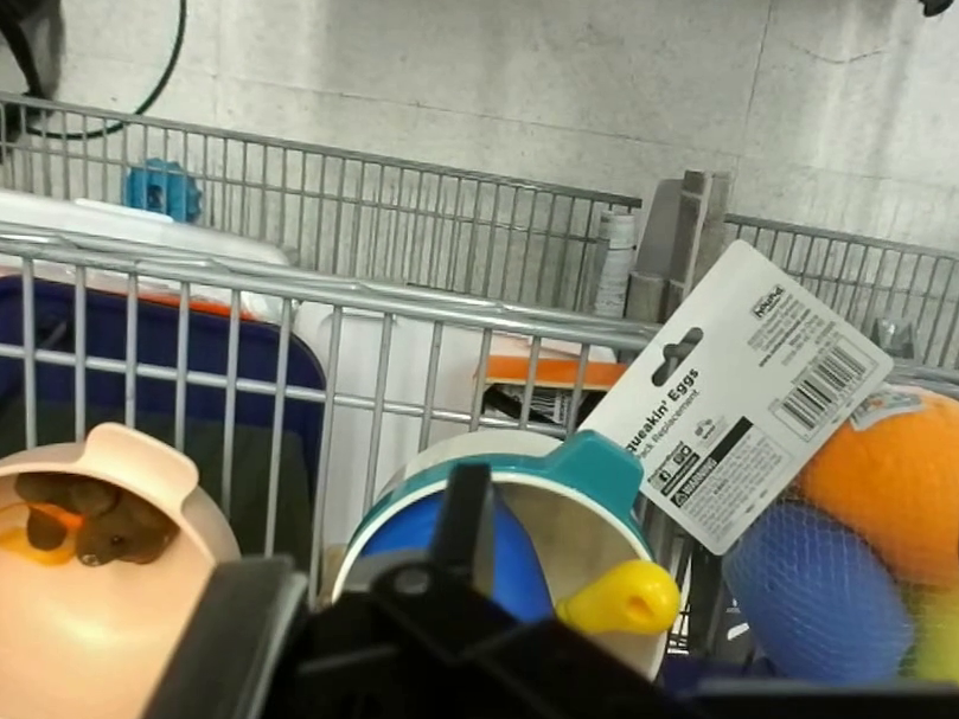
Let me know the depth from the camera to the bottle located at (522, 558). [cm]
approximately 32 centimeters
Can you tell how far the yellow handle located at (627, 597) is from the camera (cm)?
approximately 31 centimeters
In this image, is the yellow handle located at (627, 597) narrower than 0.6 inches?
no
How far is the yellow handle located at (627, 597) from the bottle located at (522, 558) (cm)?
approximately 4 centimeters
